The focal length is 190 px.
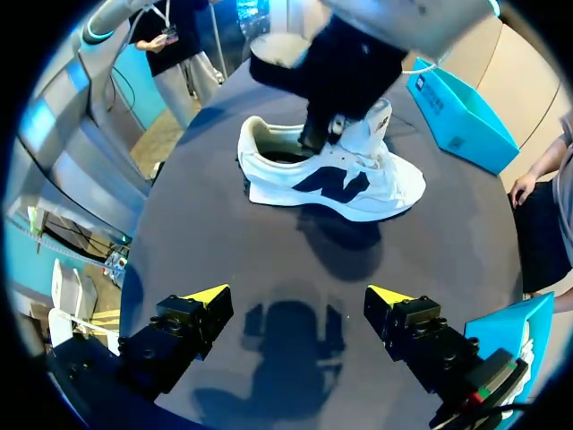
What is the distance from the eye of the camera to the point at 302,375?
0.626 feet

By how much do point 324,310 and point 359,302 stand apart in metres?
0.05

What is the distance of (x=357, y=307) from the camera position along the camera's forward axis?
0.752 ft

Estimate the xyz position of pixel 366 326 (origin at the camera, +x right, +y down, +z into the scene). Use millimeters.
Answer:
(93, 146, 218)

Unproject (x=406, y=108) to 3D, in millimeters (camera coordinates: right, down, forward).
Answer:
(316, -330, 419)

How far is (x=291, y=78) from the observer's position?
113mm

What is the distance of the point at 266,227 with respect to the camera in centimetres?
27.5

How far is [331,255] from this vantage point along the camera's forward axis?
258 millimetres

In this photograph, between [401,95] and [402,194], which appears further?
[401,95]

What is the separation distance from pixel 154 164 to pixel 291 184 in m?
1.78

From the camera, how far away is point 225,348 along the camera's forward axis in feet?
0.67

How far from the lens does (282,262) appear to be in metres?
0.25

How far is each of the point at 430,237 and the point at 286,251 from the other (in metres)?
0.24

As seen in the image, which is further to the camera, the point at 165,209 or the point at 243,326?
the point at 165,209

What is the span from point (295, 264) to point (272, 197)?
4.04 inches

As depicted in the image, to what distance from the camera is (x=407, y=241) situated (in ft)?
0.87

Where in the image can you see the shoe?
[331,183]

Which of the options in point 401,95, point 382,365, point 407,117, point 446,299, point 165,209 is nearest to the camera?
point 382,365
